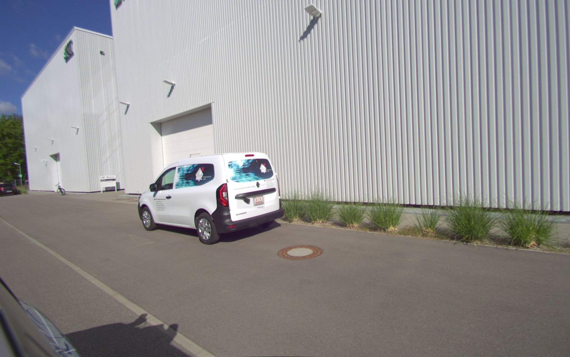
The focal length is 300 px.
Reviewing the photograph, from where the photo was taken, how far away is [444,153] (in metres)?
7.31

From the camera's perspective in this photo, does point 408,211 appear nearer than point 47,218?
Yes

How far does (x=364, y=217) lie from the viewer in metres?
6.37

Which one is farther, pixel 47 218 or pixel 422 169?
pixel 47 218

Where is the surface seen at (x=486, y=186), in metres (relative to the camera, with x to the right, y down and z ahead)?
(4.73, 0.20, 6.79)

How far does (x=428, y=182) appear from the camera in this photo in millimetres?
7559

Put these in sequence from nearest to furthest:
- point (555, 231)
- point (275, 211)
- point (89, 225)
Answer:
point (555, 231) → point (275, 211) → point (89, 225)

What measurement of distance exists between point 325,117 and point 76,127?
91.2 feet

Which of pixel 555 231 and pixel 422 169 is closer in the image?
pixel 555 231

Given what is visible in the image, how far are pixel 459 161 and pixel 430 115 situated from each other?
51.1 inches

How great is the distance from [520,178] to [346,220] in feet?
12.5

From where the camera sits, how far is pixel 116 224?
9230 mm

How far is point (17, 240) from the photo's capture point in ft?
25.2

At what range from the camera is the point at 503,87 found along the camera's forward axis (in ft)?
21.2

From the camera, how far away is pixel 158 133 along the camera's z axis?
59.9 ft

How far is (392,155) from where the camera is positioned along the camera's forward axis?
8.17 metres

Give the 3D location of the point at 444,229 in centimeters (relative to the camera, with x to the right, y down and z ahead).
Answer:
(305, 94, 551)

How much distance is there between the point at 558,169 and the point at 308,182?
20.5 feet

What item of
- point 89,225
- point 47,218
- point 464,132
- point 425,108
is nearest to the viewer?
point 464,132

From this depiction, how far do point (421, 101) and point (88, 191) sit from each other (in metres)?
28.6

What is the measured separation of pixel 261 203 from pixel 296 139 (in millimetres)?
4685

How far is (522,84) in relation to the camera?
6.27 meters

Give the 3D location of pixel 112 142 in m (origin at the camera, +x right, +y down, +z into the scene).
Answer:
(-16.05, -3.23, 28.34)
